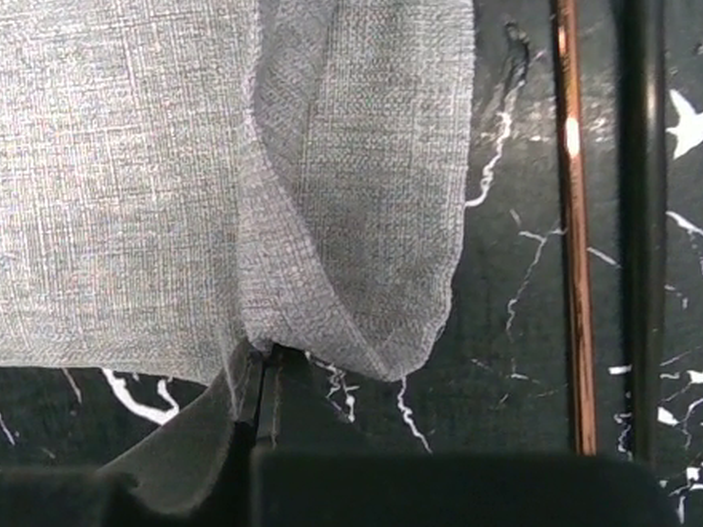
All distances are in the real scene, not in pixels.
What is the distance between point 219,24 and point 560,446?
0.138 meters

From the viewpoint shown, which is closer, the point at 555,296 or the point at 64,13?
the point at 64,13

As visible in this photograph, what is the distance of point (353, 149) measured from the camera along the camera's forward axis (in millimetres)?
143

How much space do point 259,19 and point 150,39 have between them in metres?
0.026

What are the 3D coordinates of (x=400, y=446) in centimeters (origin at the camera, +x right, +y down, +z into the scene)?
(1.3, 5.1, 19.3)

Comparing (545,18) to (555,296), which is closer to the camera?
(545,18)

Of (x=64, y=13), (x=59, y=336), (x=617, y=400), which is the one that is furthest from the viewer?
(x=617, y=400)

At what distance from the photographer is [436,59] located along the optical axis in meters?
0.138

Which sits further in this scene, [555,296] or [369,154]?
[555,296]

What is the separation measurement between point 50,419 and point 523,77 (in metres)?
0.156

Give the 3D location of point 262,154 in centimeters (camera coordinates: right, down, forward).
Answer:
(-1.8, -2.2, 13.8)

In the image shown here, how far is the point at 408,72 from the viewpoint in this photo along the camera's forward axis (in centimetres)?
13.9

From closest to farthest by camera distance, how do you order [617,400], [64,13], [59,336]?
[64,13] → [59,336] → [617,400]

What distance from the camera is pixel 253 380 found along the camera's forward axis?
0.374 feet

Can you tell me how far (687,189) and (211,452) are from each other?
0.123 metres

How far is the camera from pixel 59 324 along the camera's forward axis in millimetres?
160

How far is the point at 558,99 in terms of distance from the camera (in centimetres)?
14.8

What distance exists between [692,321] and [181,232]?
12.3cm

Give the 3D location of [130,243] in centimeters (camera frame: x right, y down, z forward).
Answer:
(-5.0, -0.4, 15.4)

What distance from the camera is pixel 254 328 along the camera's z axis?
0.138 m

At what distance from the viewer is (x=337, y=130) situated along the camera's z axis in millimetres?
143

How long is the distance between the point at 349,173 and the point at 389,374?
0.145ft

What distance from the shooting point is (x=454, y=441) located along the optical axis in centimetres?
19.1
